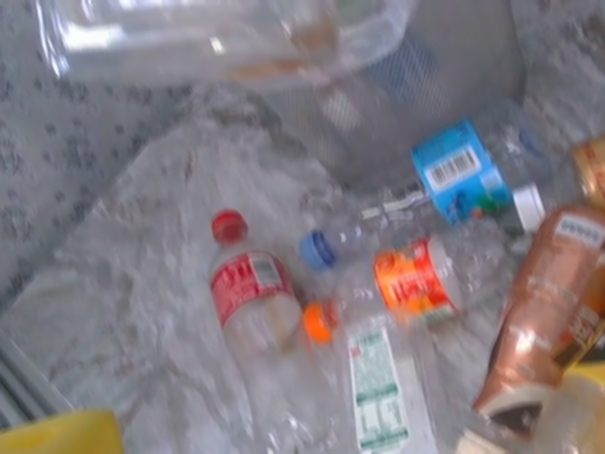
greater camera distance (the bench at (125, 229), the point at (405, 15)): the bench at (125, 229)
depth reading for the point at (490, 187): 0.387 metres
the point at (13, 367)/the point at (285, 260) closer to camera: the point at (285, 260)
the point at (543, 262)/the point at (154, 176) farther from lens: the point at (154, 176)
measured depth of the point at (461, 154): 0.389 metres
